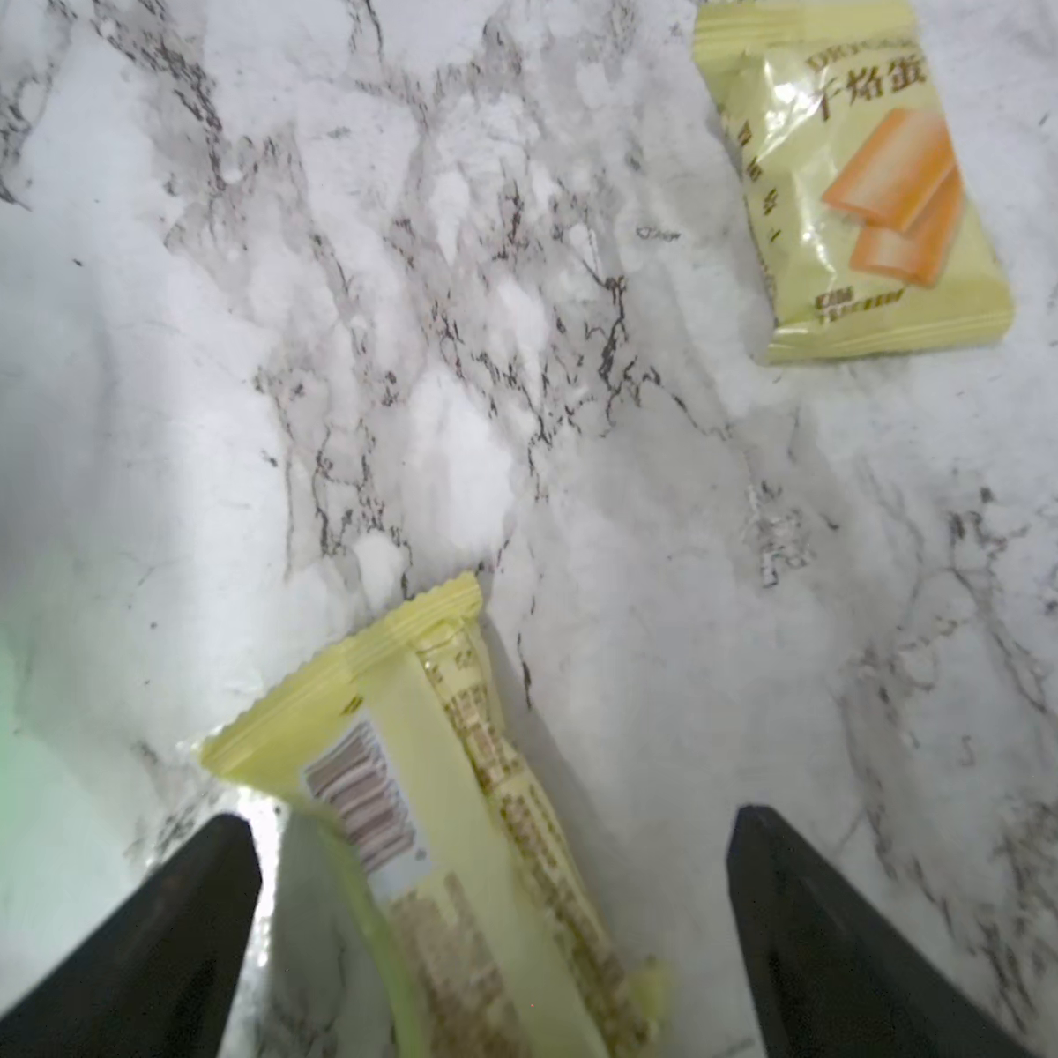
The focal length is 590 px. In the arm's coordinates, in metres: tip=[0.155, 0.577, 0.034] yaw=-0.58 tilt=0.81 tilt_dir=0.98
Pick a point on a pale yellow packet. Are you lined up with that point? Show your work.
Pale yellow packet: pixel (882, 270)
Spot straight below the gripper: (495, 851)
Error right in the picture ≈ 0.080 m
Error up in the picture ≈ 0.101 m
Picture right, in the arm's axes = (cos(yaw), sin(yaw)) = (cos(-0.58), sin(-0.58)) = (0.836, -0.548)
Picture up, in the arm's axes = (-sin(yaw), cos(yaw)) = (0.548, 0.836)
Move = error right × picture right + error up × picture up = 0.080 × (0.836, -0.548) + 0.101 × (0.548, 0.836) = (0.122, 0.041) m
New position = tip + move = (0.155, 0.577) + (0.122, 0.041) = (0.277, 0.618) m
Length of the move = √(0.122² + 0.041²) = 0.129 m
Lined up (within 0.02 m)? 0.129 ≥ 0.02, so no
